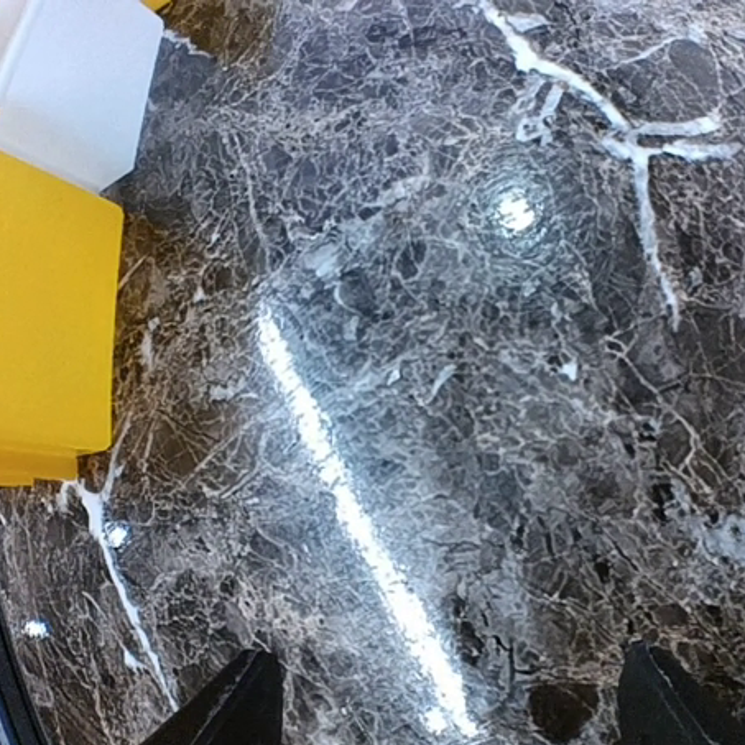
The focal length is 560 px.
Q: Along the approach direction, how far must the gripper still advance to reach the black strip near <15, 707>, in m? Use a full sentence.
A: The axial distance from the jaws to the black strip near <15, 707> is 0.049 m.
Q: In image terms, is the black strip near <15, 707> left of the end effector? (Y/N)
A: Y
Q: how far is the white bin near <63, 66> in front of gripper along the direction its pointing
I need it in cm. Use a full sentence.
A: Along the gripper's pointing direction, the white bin near <63, 66> lies ahead of the fingertips by 14.2 cm.
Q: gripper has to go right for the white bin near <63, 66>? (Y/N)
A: N
